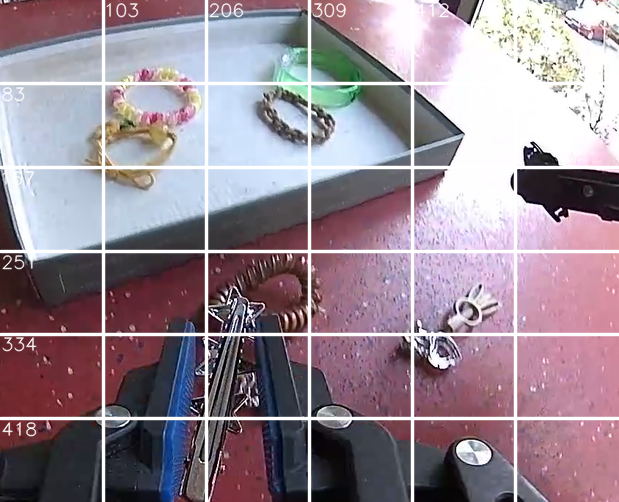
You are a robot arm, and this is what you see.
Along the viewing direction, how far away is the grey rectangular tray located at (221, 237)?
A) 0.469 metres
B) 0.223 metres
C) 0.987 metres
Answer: B) 0.223 metres
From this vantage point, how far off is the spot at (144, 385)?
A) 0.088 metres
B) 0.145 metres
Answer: A) 0.088 metres
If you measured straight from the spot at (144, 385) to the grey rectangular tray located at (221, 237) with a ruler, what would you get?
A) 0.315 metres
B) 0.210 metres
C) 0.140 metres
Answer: C) 0.140 metres
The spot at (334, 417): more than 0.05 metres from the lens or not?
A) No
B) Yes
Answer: B) Yes
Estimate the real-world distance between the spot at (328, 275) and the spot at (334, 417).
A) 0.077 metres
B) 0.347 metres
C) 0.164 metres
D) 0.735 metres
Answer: C) 0.164 metres
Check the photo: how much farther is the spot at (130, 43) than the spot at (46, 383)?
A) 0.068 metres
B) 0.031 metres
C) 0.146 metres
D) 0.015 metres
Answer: C) 0.146 metres
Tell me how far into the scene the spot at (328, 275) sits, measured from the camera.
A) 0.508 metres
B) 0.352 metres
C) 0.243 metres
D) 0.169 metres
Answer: C) 0.243 metres
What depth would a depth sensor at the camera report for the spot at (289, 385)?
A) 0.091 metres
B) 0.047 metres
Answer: A) 0.091 metres
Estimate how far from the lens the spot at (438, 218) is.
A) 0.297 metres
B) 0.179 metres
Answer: A) 0.297 metres
